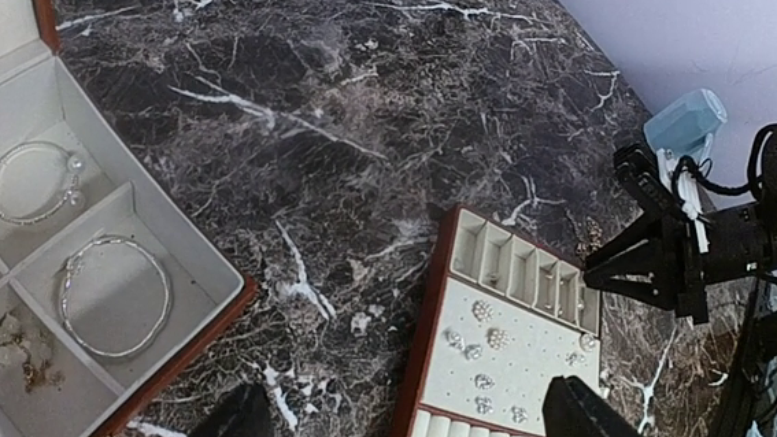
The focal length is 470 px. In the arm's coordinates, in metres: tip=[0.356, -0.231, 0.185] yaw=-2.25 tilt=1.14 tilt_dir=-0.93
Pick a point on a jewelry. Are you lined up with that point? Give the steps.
Jewelry: at (74, 262)
Spot straight below the gripper: (256, 435)
Error right in the picture ≈ -0.115 m
Error up in the picture ≈ 0.069 m
Picture right, in the arm's axes = (cos(yaw), sin(yaw)) = (cos(-2.25), sin(-2.25)) = (-0.628, -0.778)
Picture up, in the arm's axes = (-sin(yaw), cos(yaw)) = (0.778, -0.628)
Move = error right × picture right + error up × picture up = -0.115 × (-0.628, -0.778) + 0.069 × (0.778, -0.628) = (0.126, 0.046) m
Target = tip + move = (0.356, -0.231) + (0.126, 0.046) = (0.482, -0.185) m
Length of the move = √(0.126² + 0.046²) = 0.134 m
Lined up (within 0.02 m)? 0.134 ≥ 0.02, so no
